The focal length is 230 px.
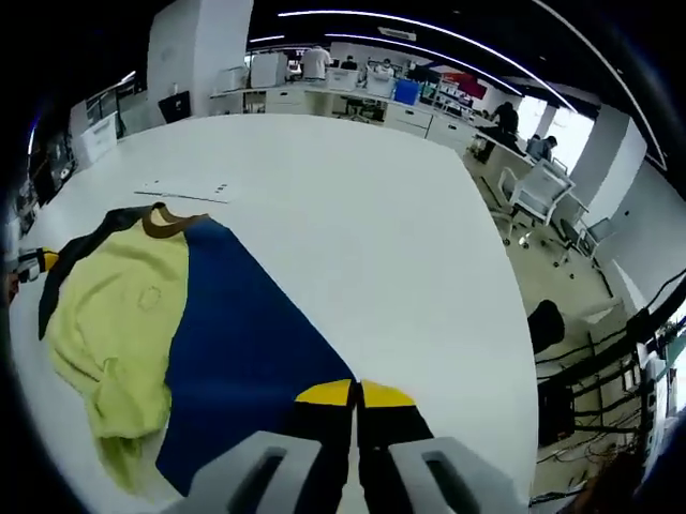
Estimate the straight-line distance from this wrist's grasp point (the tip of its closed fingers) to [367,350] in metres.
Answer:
0.059

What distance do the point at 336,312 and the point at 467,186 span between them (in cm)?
45.5

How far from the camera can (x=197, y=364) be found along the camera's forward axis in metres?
0.142

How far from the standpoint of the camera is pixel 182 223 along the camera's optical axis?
0.222 meters

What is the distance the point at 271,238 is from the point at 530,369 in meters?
0.349

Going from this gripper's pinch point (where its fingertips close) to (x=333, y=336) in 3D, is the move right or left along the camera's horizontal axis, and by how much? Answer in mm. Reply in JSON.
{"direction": "left", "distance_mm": 27}

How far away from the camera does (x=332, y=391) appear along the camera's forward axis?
9.2 cm

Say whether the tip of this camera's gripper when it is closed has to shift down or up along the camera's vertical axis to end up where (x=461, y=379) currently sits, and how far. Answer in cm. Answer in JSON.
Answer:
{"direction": "down", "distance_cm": 4.3}

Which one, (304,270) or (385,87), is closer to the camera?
(304,270)

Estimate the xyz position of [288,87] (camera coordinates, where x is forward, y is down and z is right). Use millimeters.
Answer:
(1487, -1745, -584)

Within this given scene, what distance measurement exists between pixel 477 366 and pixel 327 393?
0.174m

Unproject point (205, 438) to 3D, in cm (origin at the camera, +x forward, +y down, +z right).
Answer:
(10.7, 12.1, -10.8)

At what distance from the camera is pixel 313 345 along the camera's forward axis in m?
0.176

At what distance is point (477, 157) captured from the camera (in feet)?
10.946

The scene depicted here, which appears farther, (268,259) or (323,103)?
(323,103)

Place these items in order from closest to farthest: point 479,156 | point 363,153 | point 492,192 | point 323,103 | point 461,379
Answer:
point 461,379, point 363,153, point 323,103, point 492,192, point 479,156

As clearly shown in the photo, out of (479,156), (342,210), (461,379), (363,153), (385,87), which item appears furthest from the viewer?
(479,156)

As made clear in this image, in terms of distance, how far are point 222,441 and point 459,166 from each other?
2.399 ft

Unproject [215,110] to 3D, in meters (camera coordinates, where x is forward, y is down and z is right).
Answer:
(1.716, -1.894, -1.562)

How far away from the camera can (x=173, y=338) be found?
148mm

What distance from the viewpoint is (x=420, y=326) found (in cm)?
21.0

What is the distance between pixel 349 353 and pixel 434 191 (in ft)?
1.172

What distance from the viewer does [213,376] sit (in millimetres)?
140

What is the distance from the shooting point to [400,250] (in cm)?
27.2

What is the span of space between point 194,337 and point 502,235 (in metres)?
2.222

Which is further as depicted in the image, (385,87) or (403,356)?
(385,87)

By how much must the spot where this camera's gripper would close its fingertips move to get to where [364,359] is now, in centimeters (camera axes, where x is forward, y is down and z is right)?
(5.3, 1.5, 0.0)
